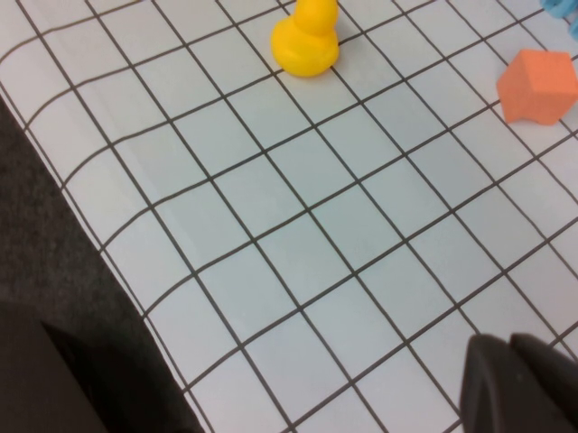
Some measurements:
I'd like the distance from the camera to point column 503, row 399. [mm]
Looks like 86 mm.
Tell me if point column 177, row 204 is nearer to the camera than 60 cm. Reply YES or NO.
YES.
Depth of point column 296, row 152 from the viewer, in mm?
Around 350 mm.
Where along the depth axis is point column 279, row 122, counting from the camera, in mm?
About 358 mm.
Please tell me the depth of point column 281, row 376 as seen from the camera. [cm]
The camera is 28.9 cm from point column 281, row 376.
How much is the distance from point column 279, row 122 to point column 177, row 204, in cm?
The distance is about 8.9 cm.
